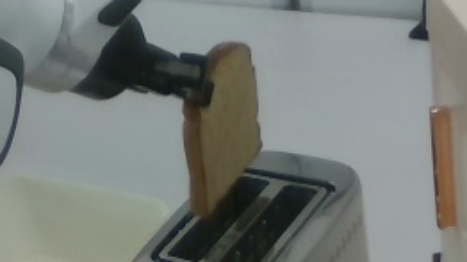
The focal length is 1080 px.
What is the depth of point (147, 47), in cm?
82.2
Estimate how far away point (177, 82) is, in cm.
89.7
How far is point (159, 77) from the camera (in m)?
0.84
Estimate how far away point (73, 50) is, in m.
0.76
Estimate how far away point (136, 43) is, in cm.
81.2
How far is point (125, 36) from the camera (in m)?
0.80
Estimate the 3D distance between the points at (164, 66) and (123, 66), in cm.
4.4
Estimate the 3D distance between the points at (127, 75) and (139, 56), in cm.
1.8
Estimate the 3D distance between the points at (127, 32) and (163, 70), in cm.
4.9
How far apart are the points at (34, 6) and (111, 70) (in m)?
0.10
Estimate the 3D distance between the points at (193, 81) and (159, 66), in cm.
2.8
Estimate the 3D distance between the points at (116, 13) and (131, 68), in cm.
6.8
